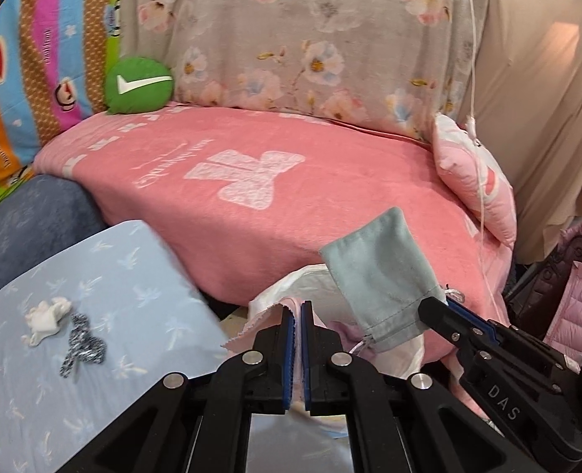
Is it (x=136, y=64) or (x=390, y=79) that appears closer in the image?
(x=390, y=79)

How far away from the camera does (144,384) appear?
0.785 ft

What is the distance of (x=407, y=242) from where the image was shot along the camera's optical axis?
174 mm

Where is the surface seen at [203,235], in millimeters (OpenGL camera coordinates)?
(-169, 2, -476)

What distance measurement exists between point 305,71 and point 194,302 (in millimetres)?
865

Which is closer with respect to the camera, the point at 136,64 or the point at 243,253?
the point at 243,253

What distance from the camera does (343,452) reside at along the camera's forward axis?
20.9 cm

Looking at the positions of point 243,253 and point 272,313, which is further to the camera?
point 243,253

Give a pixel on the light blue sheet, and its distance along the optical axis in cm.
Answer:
(128, 270), 36.7 cm

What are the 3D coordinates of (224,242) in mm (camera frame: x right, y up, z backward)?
(-124, -12, -469)

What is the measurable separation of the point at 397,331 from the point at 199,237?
42.0 centimetres

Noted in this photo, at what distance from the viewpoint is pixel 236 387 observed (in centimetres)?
6.4

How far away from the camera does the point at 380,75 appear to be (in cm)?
73.6

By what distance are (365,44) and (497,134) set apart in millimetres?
581

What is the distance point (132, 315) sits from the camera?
30.9 centimetres

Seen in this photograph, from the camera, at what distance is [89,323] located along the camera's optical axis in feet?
0.92

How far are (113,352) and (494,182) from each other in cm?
89.7

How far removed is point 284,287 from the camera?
372 millimetres

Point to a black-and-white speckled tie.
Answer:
(82, 343)
